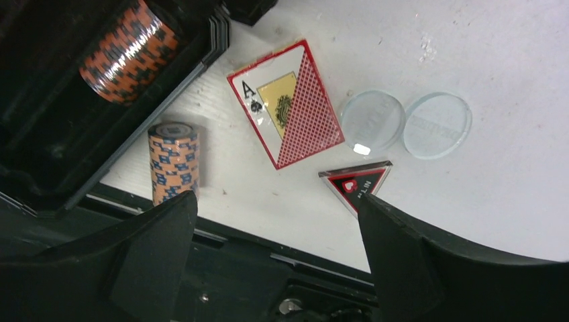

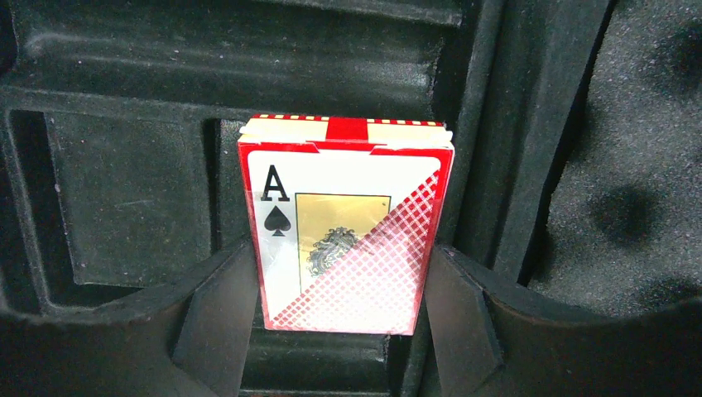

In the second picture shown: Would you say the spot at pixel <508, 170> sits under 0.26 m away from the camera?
Yep.

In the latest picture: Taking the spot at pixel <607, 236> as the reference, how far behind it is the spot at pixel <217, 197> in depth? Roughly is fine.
0.05 m.

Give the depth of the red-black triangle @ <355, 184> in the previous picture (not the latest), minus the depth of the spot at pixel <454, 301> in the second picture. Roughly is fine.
0.18 m.

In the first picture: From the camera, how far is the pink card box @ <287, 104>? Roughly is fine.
0.23 m.

